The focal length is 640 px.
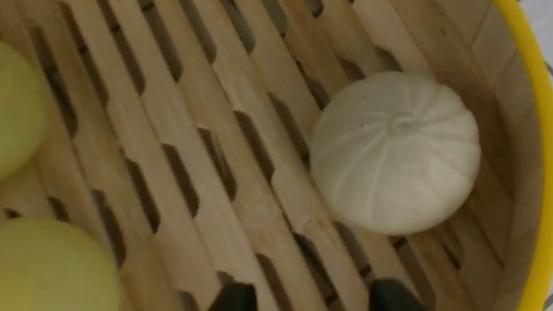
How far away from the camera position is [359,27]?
246mm

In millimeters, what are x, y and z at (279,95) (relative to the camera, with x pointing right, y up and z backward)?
(1, 23, -241)

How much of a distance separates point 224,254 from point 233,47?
0.081 meters

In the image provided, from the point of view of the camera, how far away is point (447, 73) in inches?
9.11

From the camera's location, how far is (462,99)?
22.6cm

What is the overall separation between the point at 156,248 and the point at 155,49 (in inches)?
3.11

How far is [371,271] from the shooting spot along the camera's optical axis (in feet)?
0.714

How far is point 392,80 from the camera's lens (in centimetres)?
20.2

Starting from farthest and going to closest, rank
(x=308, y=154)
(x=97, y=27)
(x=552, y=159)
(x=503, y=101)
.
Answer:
(x=97, y=27), (x=308, y=154), (x=503, y=101), (x=552, y=159)

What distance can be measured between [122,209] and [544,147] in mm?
141

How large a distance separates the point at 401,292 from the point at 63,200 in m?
0.155

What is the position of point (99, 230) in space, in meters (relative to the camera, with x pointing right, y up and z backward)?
(-0.062, -0.026, -0.224)

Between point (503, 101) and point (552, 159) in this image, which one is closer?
point (552, 159)

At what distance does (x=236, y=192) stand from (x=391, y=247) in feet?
0.188

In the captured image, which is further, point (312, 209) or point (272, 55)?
point (272, 55)

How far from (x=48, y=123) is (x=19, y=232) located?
60mm

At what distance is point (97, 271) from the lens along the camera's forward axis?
193mm

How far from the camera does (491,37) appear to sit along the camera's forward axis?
20.8 centimetres

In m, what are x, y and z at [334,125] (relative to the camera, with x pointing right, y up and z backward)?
(0.019, 0.010, -0.205)

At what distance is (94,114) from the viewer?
9.51 inches

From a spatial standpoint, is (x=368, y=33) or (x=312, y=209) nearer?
(x=312, y=209)

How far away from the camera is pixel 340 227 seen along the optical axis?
0.222 meters

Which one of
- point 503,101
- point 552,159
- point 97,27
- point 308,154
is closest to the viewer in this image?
point 552,159
